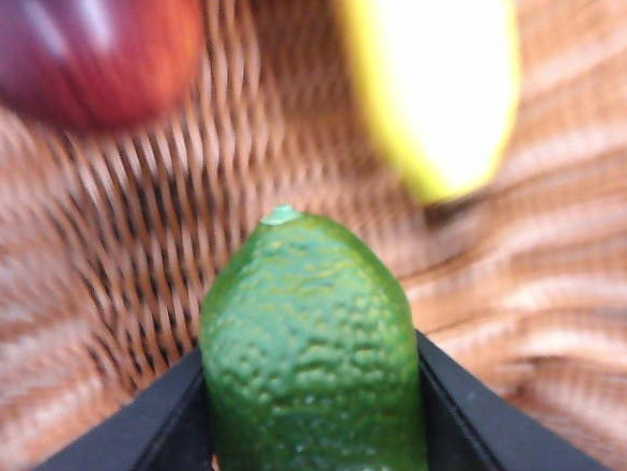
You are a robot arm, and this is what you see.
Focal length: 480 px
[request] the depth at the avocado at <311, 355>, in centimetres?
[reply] It's about 8.5 cm away.
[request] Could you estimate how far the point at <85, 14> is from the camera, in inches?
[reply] 4.7 in.
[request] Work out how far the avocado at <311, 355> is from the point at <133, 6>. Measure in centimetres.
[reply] Close to 10.0 cm.
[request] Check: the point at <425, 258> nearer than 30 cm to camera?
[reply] Yes.
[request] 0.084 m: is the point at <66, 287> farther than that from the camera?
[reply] Yes.
